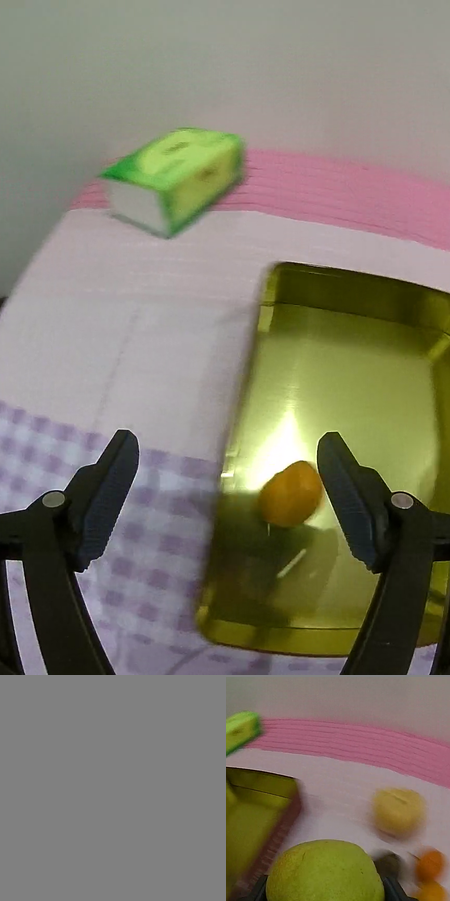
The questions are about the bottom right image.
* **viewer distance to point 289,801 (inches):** 9
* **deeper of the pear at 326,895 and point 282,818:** point 282,818
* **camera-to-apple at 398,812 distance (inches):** 8
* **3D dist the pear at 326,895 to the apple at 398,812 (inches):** 6
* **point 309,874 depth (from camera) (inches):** 3
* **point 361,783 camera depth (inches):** 12
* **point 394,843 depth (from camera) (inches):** 9
